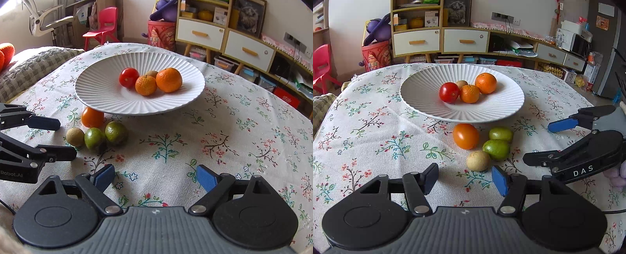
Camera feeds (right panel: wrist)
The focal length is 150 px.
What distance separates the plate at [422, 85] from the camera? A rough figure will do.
about 251 millimeters
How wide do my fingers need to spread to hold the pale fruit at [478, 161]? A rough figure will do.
about 28 millimeters
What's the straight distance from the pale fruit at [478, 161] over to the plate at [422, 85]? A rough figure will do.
about 178 millimeters
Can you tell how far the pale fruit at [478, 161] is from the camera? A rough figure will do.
about 152 millimeters
